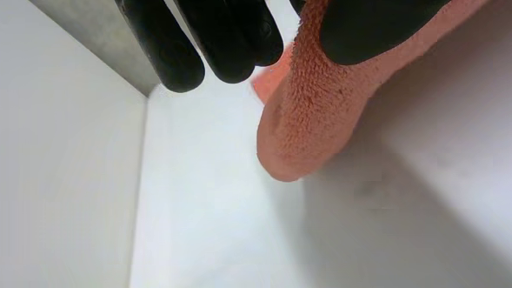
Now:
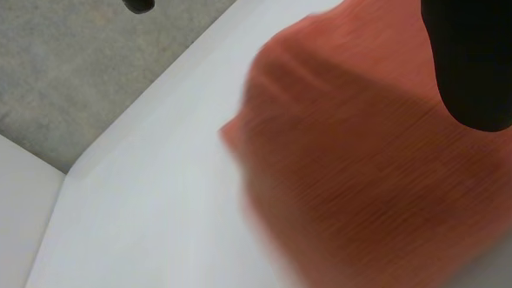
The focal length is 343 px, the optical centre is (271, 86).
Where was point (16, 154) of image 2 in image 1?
[113, 77]
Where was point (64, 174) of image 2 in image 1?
[146, 97]
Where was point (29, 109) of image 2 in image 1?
[121, 41]
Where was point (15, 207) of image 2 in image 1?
[121, 116]
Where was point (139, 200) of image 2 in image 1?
[233, 116]
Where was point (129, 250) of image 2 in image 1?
[233, 147]
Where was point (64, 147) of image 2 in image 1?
[146, 75]
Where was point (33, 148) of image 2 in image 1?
[123, 73]
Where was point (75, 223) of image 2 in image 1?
[172, 131]
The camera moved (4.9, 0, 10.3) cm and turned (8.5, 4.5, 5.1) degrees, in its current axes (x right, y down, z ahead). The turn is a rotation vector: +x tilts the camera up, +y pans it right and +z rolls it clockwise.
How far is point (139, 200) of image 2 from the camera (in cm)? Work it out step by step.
In image 1: (233, 116)
Lens distortion: small
Corrected for the turn = (233, 116) rotated by (-8.5, -4.5, -5.1) degrees = (209, 174)
Shift in x = 209 - 139 = 70 px
Pixels from centre = 209 - 271 = -62 px
Depth = (focal length × move right - pixels from centre × move ahead) / shift = (343 × 4.9 - (-62) × 10.3) / 70 = (1680.7 - (-638.6)) / 70 = 2319.3 / 70 = 33.1 cm
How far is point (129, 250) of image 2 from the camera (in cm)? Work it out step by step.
In image 1: (233, 147)
Lens distortion: small
Corrected for the turn = (233, 147) rotated by (-8.5, -4.5, -5.1) degrees = (212, 207)
Shift in x = 212 - 129 = 83 px
Pixels from centre = 212 - 271 = -59 px
Depth = (focal length × move right - pixels from centre × move ahead) / shift = (343 × 4.9 - (-59) × 10.3) / 83 = (1680.7 - (-607.7)) / 83 = 2288.4 / 83 = 27.6 cm
